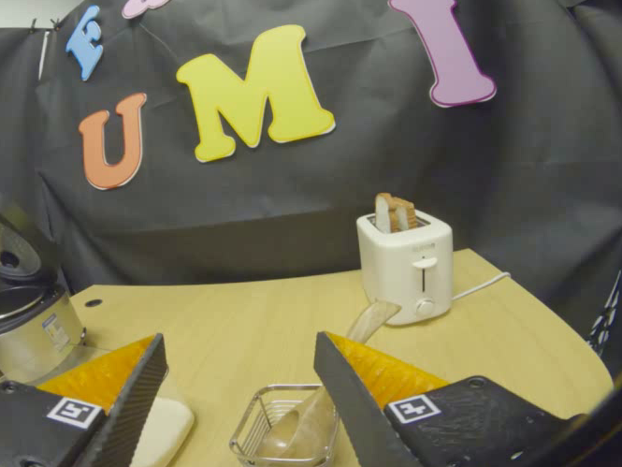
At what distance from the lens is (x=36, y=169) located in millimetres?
846

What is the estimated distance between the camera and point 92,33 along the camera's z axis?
2.210 feet

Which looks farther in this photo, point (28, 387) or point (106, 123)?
point (106, 123)

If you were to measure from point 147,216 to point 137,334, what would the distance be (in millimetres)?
394

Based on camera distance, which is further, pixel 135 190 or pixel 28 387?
pixel 135 190

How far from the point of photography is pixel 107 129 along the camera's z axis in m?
0.75

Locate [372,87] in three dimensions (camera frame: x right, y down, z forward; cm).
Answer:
(14.7, -33.8, 57.4)

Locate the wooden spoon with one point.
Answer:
(320, 399)

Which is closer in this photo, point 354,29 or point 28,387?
point 28,387

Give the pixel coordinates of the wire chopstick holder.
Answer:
(282, 435)

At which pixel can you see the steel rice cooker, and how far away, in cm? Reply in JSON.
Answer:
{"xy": [18, 331], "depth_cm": 26.3}

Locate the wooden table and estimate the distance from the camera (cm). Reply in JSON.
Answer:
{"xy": [218, 312], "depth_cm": 62.4}

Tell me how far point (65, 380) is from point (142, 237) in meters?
0.82

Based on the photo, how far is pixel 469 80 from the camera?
1.668 ft

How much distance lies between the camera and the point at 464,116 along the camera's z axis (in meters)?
0.55

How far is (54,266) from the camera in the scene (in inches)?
15.51

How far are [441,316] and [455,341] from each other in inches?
3.04

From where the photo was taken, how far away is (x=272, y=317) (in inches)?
22.69

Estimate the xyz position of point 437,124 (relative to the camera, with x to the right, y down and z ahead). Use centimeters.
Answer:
(27.7, -24.7, 57.5)

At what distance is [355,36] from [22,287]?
0.91 metres

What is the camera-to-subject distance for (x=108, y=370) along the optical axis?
0.09 metres

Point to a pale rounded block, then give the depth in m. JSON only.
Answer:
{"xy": [164, 433], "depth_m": 0.245}

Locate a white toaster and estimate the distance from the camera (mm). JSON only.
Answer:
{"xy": [407, 261], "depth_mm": 435}
